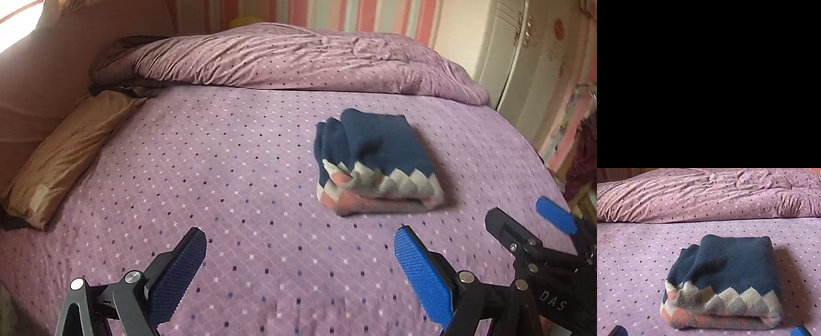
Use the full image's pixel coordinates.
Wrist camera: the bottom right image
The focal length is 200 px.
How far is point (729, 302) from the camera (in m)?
0.392
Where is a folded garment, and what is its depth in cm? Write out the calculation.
Location: (724, 285)
Endpoints: (665, 281), (779, 282)
Size in pixels = √((779 - 665)² + (282 - 281)²) = 114 px
Actual size ≈ 26.4 cm
Depth = focal length · actual size / size in pixels = 200 · 26.4 / 114 = 46.3 cm
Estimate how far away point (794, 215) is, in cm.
90.7
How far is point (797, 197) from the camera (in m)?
0.870
